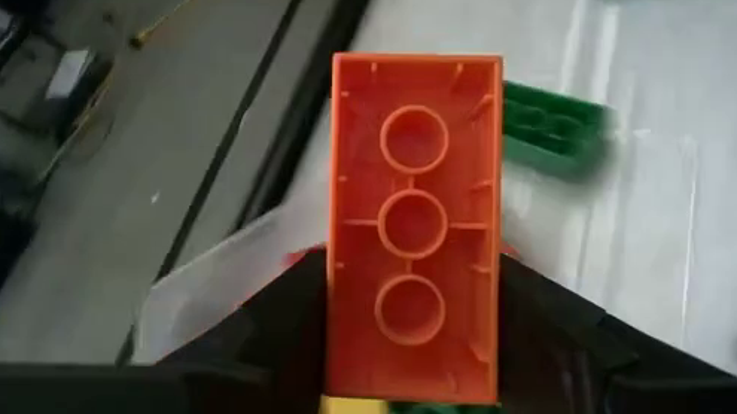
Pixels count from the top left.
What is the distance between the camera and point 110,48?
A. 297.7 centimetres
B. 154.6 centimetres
A
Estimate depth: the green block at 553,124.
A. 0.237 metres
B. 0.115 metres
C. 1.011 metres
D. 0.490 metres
A
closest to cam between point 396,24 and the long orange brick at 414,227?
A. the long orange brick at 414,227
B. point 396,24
A
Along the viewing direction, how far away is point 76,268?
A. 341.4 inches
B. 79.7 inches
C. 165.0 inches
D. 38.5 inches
B
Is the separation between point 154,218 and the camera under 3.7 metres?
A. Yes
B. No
A
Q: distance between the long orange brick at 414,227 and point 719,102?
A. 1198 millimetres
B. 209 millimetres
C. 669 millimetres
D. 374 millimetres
B
